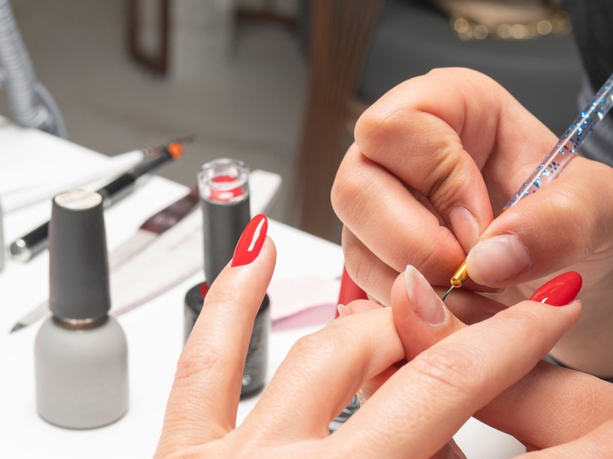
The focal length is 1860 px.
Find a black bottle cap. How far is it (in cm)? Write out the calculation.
Pixel: (80, 255)
Opposite edges: (76, 189), (82, 319)
Size in pixels = sqrt((82 - 76)^2 + (319 - 189)^2) = 130 px
Physical size: about 4.2 cm
Distance from the camera = focal length * physical size / size in pixels = 1860 * 4.2 / 130 = 60.1 cm
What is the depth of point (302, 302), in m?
0.70
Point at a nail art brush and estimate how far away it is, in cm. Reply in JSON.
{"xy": [576, 131], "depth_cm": 58.5}
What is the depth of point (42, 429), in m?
0.62
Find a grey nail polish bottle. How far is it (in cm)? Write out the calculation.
Pixel: (80, 324)
Opposite edges: (76, 191), (82, 428)
Size in pixels = sqrt((82 - 76)^2 + (428 - 191)^2) = 237 px
Physical size: about 7.8 cm
Distance from the camera = focal length * physical size / size in pixels = 1860 * 7.8 / 237 = 61.2 cm
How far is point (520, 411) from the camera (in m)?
0.54
